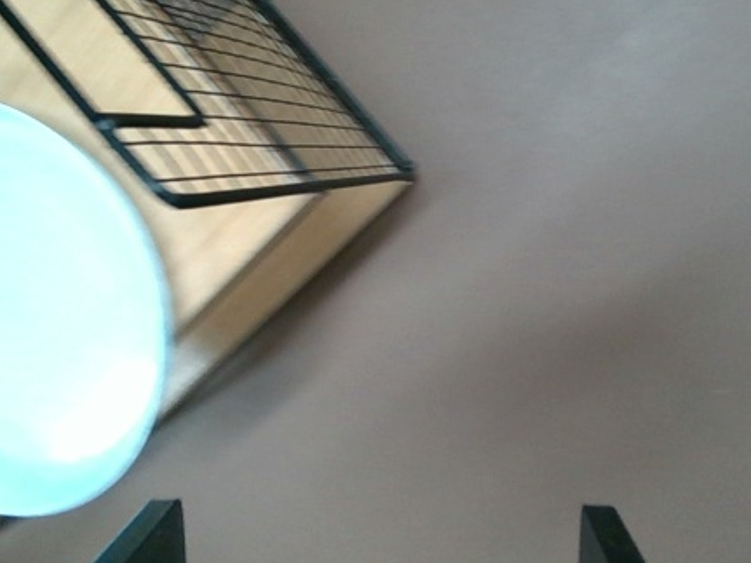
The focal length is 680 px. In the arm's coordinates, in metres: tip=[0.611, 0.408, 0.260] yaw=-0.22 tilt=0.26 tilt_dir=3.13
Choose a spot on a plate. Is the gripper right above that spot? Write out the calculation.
Plate: at (2, 307)
Where the gripper would land: (519, 301)
Gap right in the picture ≈ -0.211 m
Gap up in the picture ≈ 0.022 m
Picture right, in the arm's axes = (cos(yaw), sin(yaw)) = (cos(-0.22), sin(-0.22)) = (0.976, -0.218)
Picture up, in the arm's axes = (-sin(yaw), cos(yaw)) = (0.218, 0.976)
Move = gap right · picture right + gap up · picture up = -0.211 · (0.976, -0.218) + 0.022 · (0.218, 0.976) = (-0.201, 0.067) m
New position = tip + move = (0.611, 0.408) + (-0.201, 0.067) = (0.410, 0.475) m
Length of the move = √((-0.201)² + 0.067²) = 0.212 m
Lined up (within 0.02 m)? 0.212 ≥ 0.02, so no
